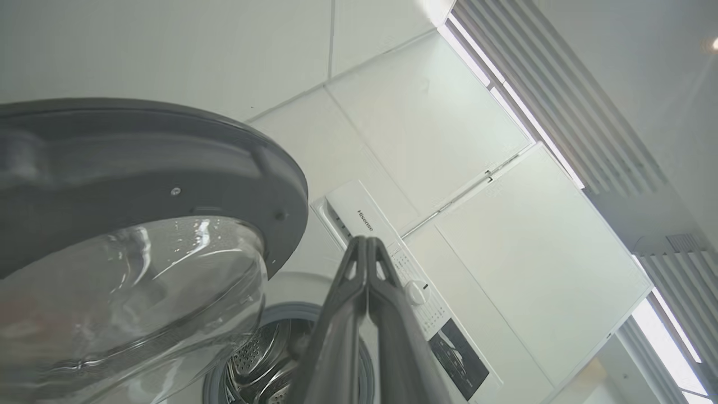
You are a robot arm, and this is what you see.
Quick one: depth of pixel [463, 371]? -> ~51.5 centimetres
